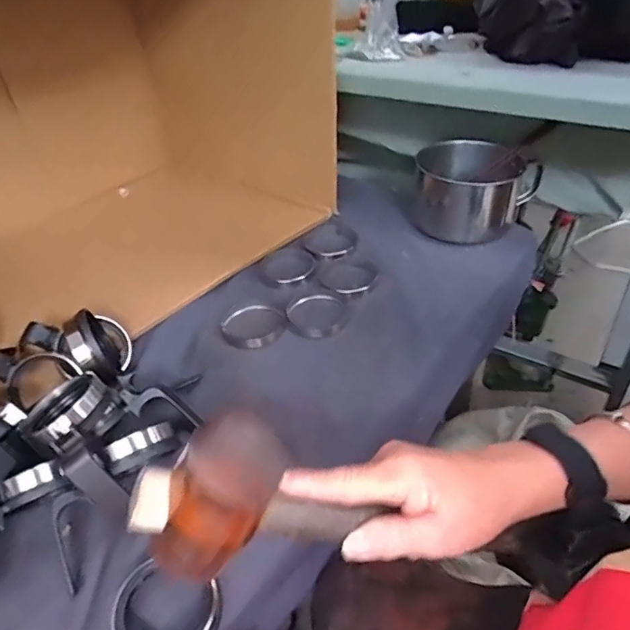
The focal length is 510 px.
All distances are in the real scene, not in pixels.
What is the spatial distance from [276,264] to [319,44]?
0.891 feet

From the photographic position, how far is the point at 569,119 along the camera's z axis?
545 mm

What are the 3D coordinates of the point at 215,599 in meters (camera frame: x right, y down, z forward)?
(-0.071, 0.203, 0.362)

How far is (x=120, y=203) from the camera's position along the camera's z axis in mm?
849

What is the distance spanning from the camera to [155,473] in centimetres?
26.9

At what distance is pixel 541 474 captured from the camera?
308mm

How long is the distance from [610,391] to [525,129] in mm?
531

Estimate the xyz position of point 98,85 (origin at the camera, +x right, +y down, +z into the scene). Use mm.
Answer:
(-327, -347, 766)

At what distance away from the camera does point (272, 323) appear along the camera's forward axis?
22.78 inches

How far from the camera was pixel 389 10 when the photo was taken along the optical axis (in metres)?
0.661

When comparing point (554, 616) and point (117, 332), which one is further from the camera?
point (117, 332)

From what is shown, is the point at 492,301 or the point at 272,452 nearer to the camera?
the point at 272,452

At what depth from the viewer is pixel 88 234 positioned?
2.717 feet

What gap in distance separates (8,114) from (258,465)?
2.217ft

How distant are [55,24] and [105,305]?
391 mm

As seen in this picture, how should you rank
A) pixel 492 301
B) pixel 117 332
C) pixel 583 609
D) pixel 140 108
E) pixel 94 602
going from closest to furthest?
pixel 583 609 < pixel 94 602 < pixel 117 332 < pixel 492 301 < pixel 140 108

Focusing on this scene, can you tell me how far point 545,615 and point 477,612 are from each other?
110 millimetres

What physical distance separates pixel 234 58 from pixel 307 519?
2.164ft

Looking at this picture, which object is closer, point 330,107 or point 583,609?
point 583,609

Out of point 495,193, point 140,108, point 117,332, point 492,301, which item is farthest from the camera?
point 140,108

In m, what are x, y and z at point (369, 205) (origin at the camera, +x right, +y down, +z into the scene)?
(0.081, -0.163, 0.754)

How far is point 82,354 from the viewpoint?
1.486ft

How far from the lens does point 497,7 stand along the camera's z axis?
587 millimetres
